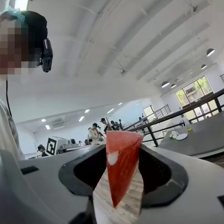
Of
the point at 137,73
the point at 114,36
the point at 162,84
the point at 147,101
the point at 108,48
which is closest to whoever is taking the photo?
the point at 114,36

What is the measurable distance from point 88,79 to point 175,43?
15.708 ft

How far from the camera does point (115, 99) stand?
365.2 centimetres

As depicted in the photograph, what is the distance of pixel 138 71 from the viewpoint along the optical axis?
467.4cm

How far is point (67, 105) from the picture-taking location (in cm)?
240.8

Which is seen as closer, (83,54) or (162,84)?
(83,54)

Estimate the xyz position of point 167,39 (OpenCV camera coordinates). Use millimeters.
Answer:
(2467, -3343, 2470)

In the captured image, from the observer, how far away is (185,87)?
17.418ft

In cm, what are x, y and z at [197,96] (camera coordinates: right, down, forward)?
(720.0, -122.7, 477.6)

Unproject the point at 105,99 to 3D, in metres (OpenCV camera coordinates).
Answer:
(-0.281, -0.517, 3.315)

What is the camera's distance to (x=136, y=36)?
2241mm

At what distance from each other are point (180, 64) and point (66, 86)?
7.381m

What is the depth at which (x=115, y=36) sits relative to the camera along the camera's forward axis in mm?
2046

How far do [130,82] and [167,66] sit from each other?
313.4 centimetres

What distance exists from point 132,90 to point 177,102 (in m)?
4.757

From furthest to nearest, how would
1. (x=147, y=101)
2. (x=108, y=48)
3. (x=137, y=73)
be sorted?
1. (x=147, y=101)
2. (x=137, y=73)
3. (x=108, y=48)

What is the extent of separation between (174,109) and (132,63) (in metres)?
5.732

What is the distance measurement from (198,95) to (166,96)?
114.95 inches

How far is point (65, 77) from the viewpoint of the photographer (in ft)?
8.609

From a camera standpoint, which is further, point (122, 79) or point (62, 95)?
point (122, 79)

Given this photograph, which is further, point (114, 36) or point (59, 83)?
point (59, 83)

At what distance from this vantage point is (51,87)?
2267 millimetres

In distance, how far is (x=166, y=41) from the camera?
256.8cm
